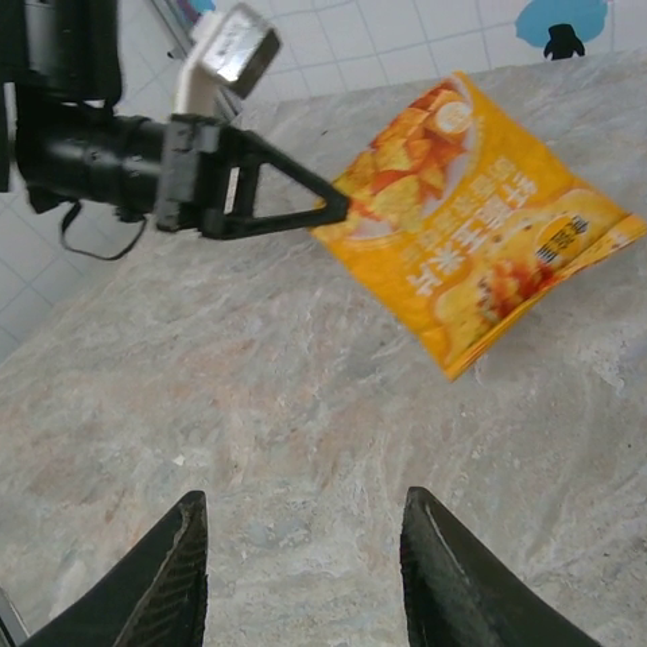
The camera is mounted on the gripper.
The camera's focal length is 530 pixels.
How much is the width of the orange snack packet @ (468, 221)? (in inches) about 5.0 inches
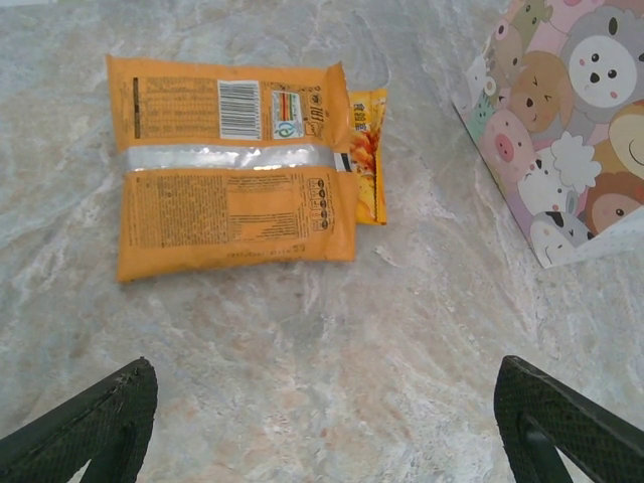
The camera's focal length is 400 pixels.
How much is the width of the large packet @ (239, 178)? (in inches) about 6.4 inches
